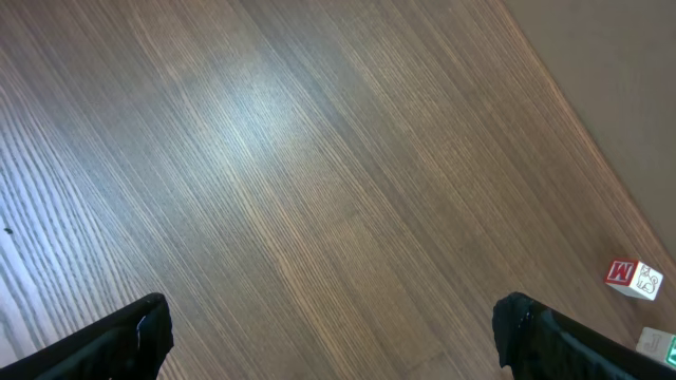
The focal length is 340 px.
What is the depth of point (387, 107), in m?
0.373
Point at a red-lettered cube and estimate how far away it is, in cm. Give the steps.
Position in the image: (634, 277)
Edge pixels: (628, 296), (640, 261)
Size in the image = √((640 - 628)² + (296 - 261)²) = 37 px
Actual size ≈ 3.9 cm
Distance = focal length · actual size / size in the image = 340 · 3.9 / 37 = 35.8 cm
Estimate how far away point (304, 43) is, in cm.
37.1
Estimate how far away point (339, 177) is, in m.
0.357
